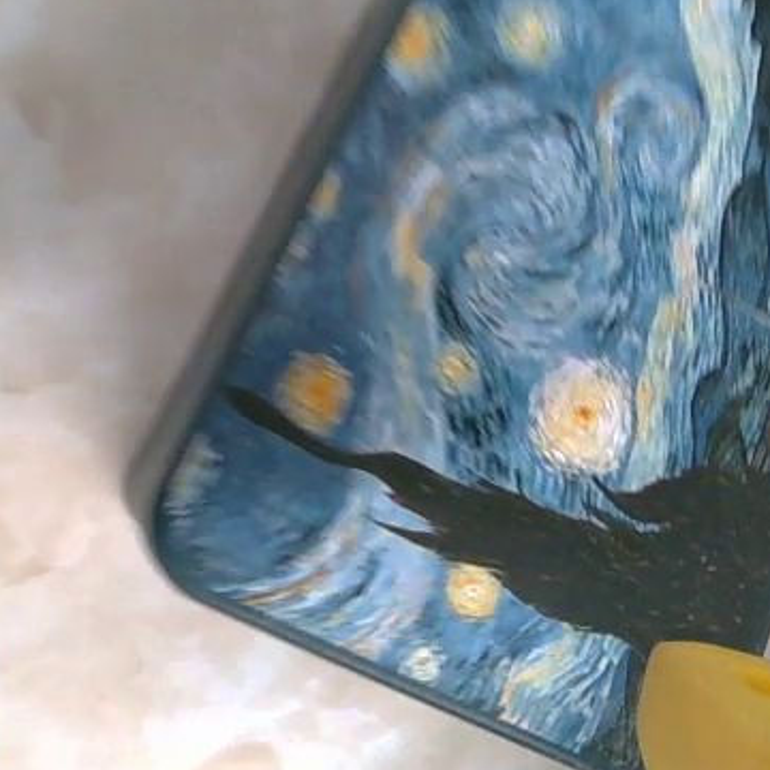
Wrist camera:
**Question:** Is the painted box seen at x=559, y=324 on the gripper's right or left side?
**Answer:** The answer is right.

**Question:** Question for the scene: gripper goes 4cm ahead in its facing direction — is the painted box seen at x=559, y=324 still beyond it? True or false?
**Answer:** true

